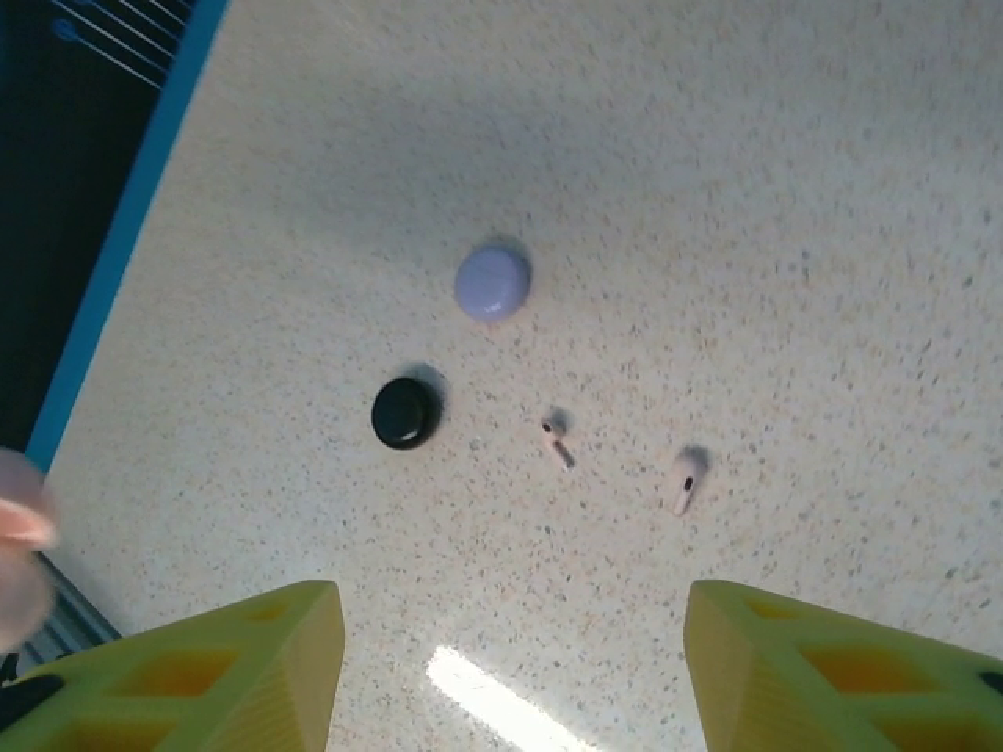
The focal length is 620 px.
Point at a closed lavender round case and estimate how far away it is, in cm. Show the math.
Position in the image: (492, 282)
Edge pixels: (493, 242), (493, 321)
Size in the image = 321 - 242 = 79 px
Physical size ~ 5.2 cm
Depth = focal length * physical size / size in the image = 620 * 5.2 / 79 = 40.8 cm
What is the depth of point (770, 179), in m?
0.34
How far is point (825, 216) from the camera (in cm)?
32.0
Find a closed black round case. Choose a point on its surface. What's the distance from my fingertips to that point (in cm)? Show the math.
Where the fingertips would meet: at (512, 610), depth ~ 9.3 cm
Closed black round case: at (405, 412), depth ~ 40.0 cm
Ahead = object depth - fingertip depth = 40.0 - 9.3 = 30.7 cm
Right of the fingertips ~ -6.6 cm
Down from the fingertips ~ -1.5 cm
Total distance = sqrt(ahead**2 + right**2 + down**2) = sqrt(30.7**2 + (-6.6)**2 + (-1.5)**2) = 31.4 cm
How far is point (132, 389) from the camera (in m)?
0.58
